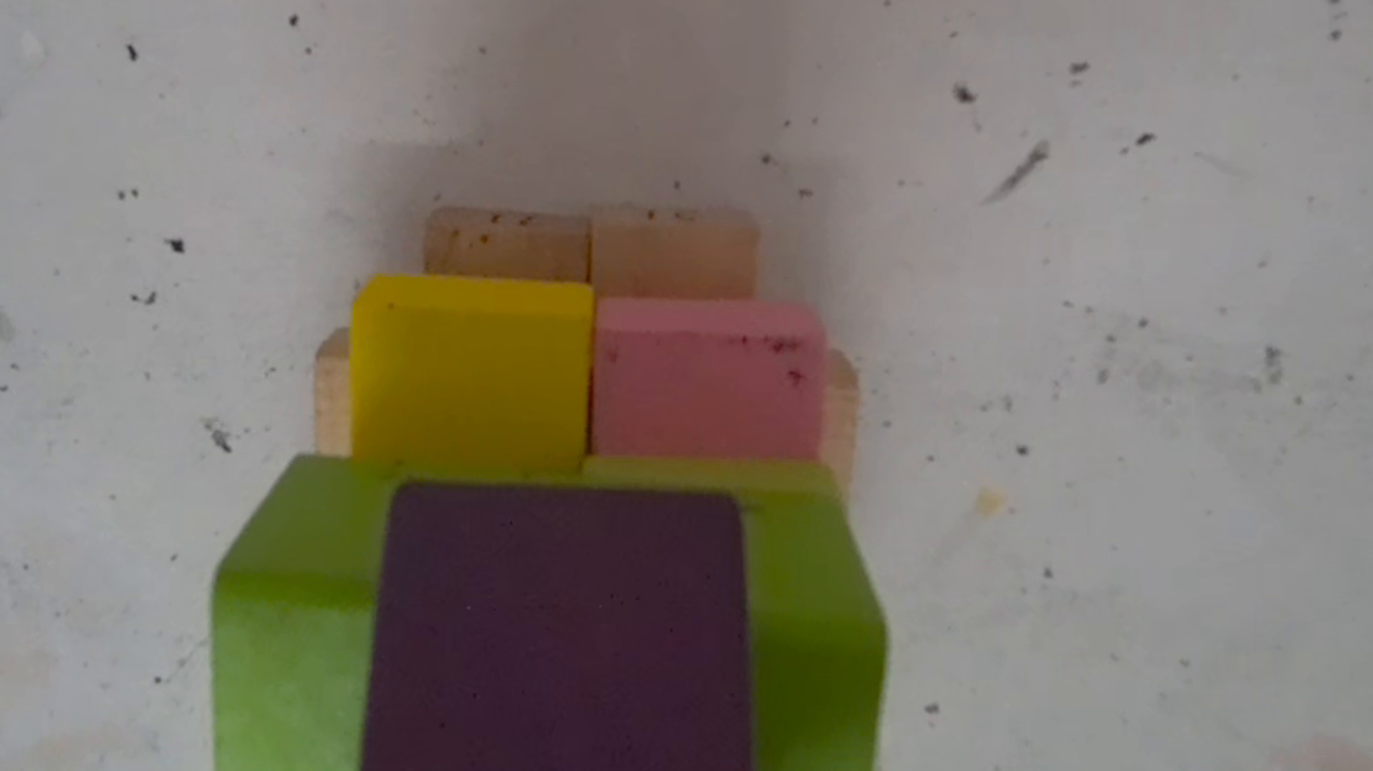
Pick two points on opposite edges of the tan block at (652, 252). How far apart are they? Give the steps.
Real size ~ 2.4 cm
Edges: (589, 251), (757, 254)
Apparent size = sqrt((757 - 589)**2 + (254 - 251)**2) = 168 px
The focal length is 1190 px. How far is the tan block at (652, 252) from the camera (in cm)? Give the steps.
Depth = focal length * real size / apparent size = 1190 * 2.4 / 168 = 17.0 cm
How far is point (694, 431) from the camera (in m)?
0.145
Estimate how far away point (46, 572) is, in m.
0.206
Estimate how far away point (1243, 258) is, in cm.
18.1
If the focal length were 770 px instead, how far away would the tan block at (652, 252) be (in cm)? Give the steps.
Depth = focal length * real size / apparent size = 770 * 2.4 / 168 = 11.0 cm
